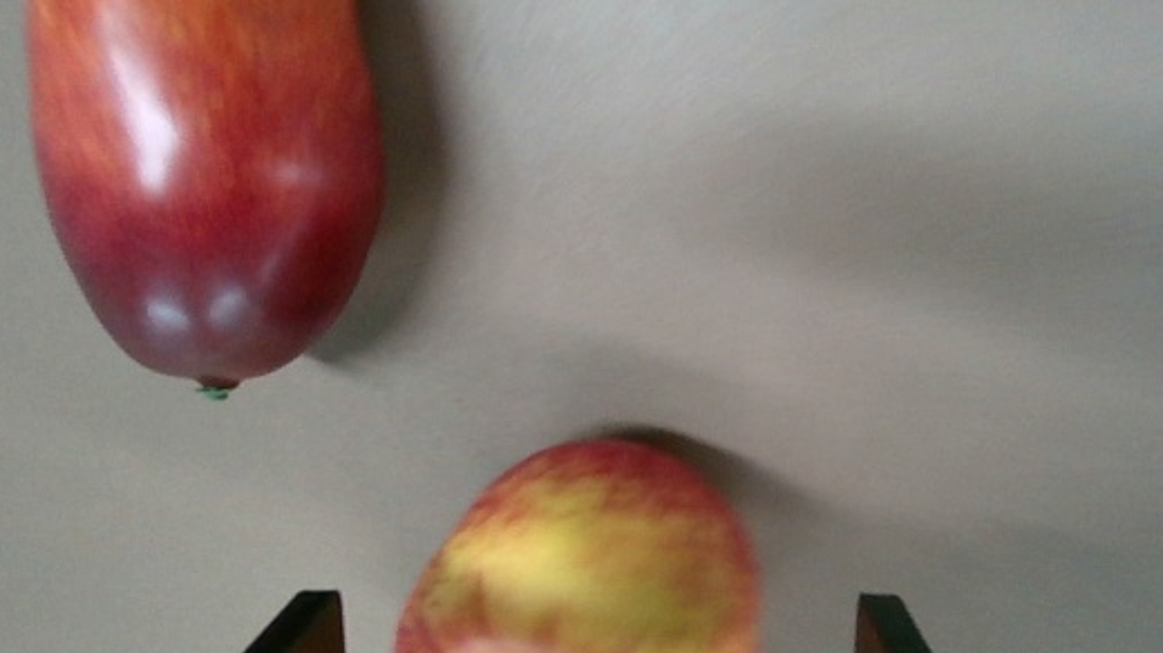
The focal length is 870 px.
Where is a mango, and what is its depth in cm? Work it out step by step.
Position in the image: (200, 81)
Edge pixels: (33, 103), (363, 44)
Apparent size = √((363 - 33)² + (103 - 44)²) = 335 px
True size ≈ 6.0 cm
Distance from the camera = focal length · true size / apparent size = 870 · 6.0 / 335 = 15.6 cm
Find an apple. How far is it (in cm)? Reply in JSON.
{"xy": [582, 640], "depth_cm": 14.9}
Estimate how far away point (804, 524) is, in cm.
20.6
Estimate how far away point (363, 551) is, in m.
0.24
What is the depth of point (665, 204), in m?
0.20
